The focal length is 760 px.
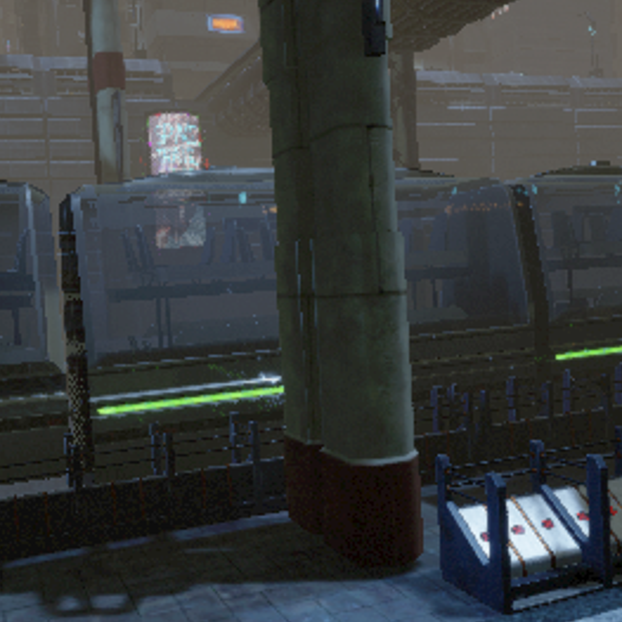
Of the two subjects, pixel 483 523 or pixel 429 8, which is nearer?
pixel 483 523

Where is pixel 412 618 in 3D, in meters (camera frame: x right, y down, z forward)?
(0.92, 2.86, 7.13)

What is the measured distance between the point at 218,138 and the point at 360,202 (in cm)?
2996

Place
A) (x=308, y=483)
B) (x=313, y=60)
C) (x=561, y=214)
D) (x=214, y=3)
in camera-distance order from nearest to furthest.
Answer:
(x=313, y=60) < (x=308, y=483) < (x=561, y=214) < (x=214, y=3)

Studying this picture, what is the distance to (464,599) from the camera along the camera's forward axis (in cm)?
750

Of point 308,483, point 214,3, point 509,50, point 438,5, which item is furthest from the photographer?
point 509,50

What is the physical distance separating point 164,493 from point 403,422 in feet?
11.8

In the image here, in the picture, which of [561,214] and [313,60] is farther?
[561,214]

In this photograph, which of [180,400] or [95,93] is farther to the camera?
[95,93]

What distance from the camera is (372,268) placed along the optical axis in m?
7.97

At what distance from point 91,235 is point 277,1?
88.3 ft

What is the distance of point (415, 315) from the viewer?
43.5ft

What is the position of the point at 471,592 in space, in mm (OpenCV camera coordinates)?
(1547, 2764, 7565)

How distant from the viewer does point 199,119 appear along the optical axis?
3565 cm

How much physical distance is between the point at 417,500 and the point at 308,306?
8.33ft

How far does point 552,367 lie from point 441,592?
7.46 meters

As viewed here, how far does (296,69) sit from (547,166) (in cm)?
3860

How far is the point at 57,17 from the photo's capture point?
4378 cm

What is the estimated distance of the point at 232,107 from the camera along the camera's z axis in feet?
109

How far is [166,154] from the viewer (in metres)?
34.4

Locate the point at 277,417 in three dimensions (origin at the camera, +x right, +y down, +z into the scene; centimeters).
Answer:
(-57, 169, 1203)

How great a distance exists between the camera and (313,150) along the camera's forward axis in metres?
8.53

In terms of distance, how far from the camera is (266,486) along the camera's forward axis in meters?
10.4
